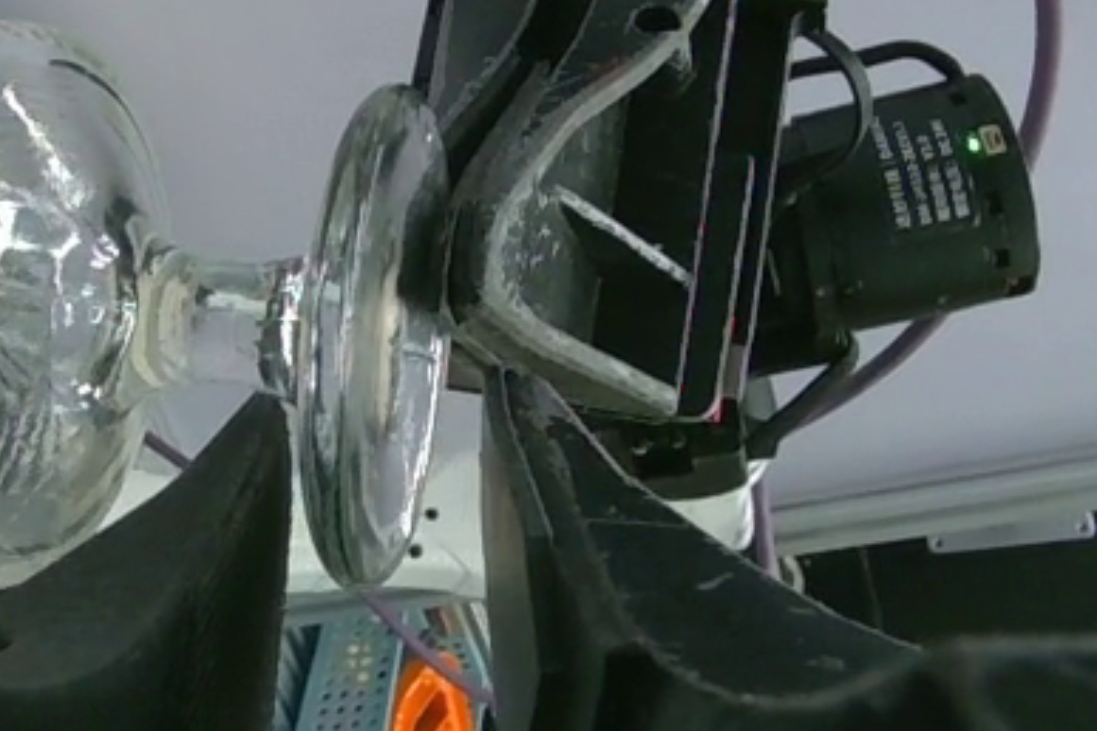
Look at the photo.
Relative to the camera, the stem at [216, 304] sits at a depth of 14 cm.
